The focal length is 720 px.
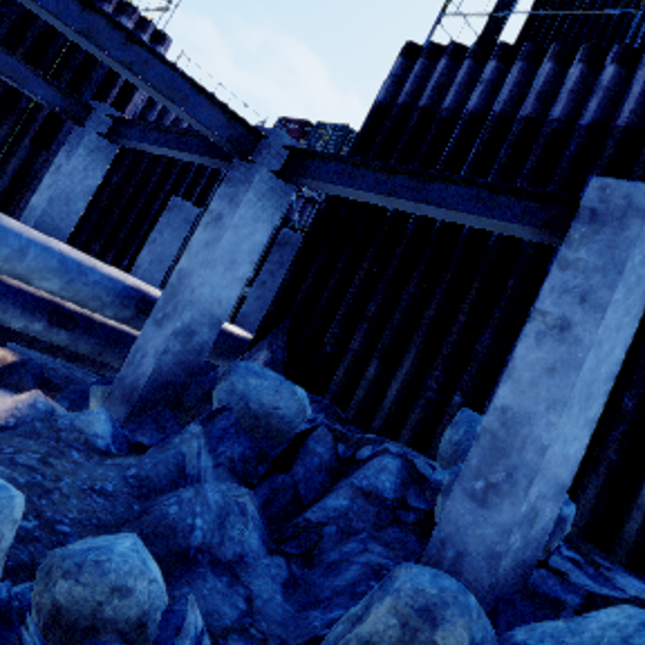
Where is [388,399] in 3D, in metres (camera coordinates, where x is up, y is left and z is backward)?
(-0.99, -0.92, -9.45)

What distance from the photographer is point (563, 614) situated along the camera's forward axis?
207 inches

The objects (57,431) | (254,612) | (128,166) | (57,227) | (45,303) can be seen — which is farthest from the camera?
(128,166)

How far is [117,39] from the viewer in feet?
25.3

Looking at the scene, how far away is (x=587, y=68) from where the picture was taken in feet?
30.5

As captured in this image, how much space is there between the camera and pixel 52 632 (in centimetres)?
365

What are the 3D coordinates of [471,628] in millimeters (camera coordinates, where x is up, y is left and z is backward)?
(-1741, -876, -4136)

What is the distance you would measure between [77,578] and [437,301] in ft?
21.8

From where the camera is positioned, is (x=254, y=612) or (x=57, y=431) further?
(x=57, y=431)

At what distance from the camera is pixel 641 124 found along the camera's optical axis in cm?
853

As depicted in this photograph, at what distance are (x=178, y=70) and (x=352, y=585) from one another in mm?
5772

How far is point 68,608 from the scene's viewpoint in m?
3.63

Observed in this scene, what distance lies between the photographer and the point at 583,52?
937 centimetres

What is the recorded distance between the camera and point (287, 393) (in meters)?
8.17

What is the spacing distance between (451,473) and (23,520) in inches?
128

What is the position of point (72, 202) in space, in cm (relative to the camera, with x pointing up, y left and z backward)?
(209, 417, -1276)

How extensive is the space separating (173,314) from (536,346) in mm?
4843

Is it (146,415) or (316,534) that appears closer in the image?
(316,534)

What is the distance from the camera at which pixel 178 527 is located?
5.42m

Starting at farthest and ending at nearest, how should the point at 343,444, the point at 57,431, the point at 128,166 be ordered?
the point at 128,166 → the point at 343,444 → the point at 57,431

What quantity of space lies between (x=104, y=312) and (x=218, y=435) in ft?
11.6

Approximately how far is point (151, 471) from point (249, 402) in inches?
76.6

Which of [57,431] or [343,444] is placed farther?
[343,444]
